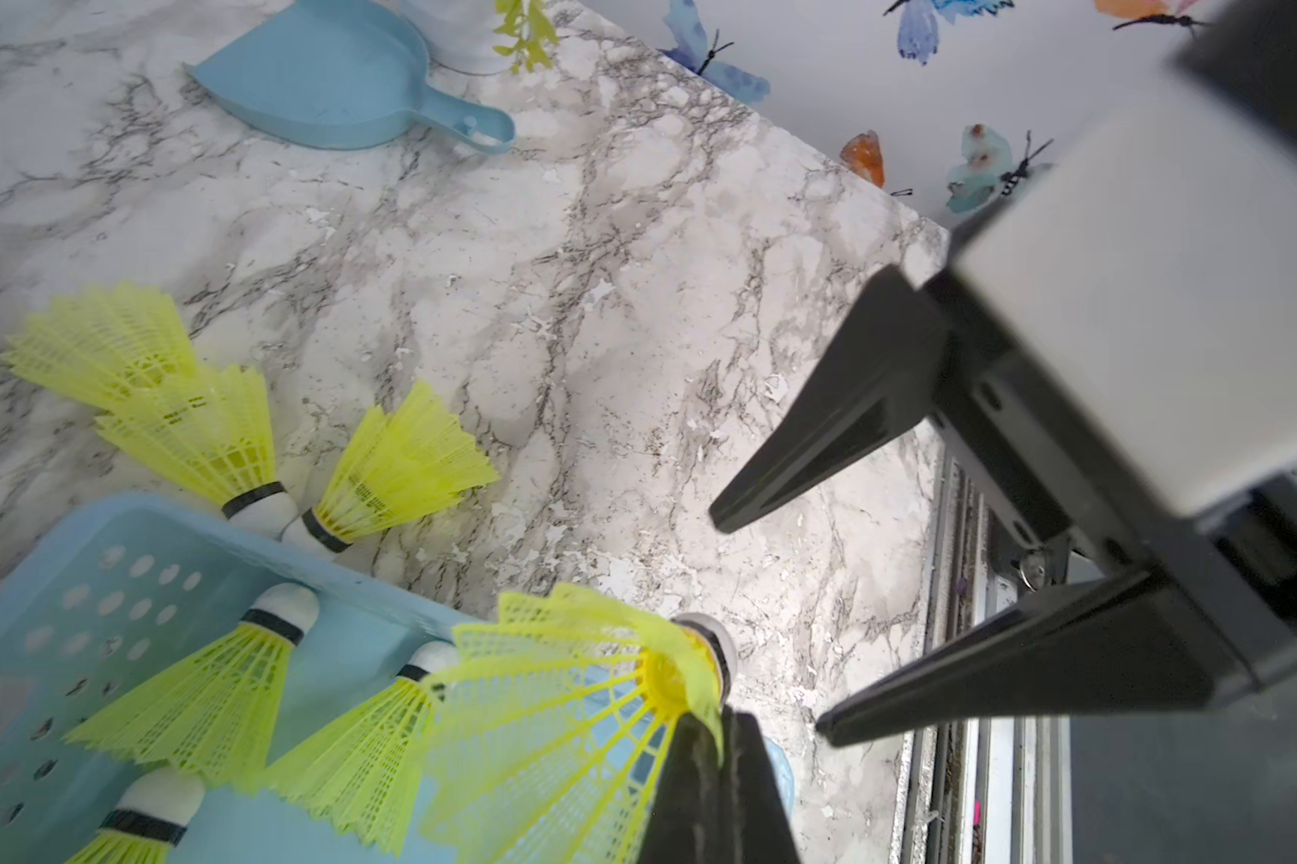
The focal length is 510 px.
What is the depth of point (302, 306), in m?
0.311
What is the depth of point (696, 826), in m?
0.066
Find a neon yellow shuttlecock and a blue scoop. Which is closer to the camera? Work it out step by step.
Neon yellow shuttlecock: pixel (106, 342), depth ≈ 24.0 cm
Blue scoop: pixel (321, 76), depth ≈ 36.8 cm
Compare the depths: 24.0 < 36.8
Closer: neon yellow shuttlecock
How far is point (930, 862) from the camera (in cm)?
31.5
